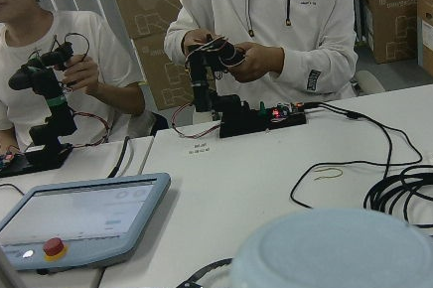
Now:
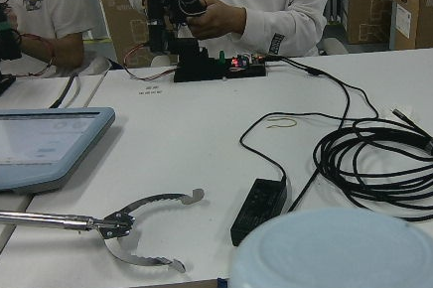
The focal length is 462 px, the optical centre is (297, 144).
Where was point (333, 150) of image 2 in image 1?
[382, 200]
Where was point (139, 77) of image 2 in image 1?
[187, 136]
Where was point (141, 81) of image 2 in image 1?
[189, 140]
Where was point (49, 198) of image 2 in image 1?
[119, 270]
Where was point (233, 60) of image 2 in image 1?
[274, 110]
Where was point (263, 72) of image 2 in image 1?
[304, 120]
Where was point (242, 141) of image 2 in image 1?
[293, 196]
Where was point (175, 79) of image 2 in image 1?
[221, 135]
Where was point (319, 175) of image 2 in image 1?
hidden
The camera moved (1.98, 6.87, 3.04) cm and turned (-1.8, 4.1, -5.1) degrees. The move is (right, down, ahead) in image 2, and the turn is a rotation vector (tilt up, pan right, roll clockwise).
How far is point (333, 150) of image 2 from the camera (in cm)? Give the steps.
Same point in image 1: (382, 200)
Lens distortion: small
With the camera's turn undone = (382, 200) rotated by (1.8, -4.1, 5.1) degrees = (343, 191)
Parallax in y = 191 - 150 = 41 px
Pixels from centre = 191 - 144 = 47 px
Depth = (focal length × move down - pixels from centre × move ahead) / parallax = (462 × 6.87 - 47 × 3.04) / 41 = (3173.94 - 142.88) / 41 = 3031.06 / 41 = 73.9 cm
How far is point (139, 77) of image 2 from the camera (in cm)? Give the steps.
Same point in image 1: (187, 136)
Lens distortion: small
With the camera's turn undone = (187, 136) rotated by (1.8, -4.1, 5.1) degrees = (153, 110)
Parallax in y = 110 - 77 = 33 px
Pixels from centre = 110 - 144 = -34 px
Depth = (focal length × move down - pixels from centre × move ahead) / parallax = (462 × 6.87 - (-34) × 3.04) / 33 = (3173.94 - (-103.36)) / 33 = 3277.3 / 33 = 99.3 cm
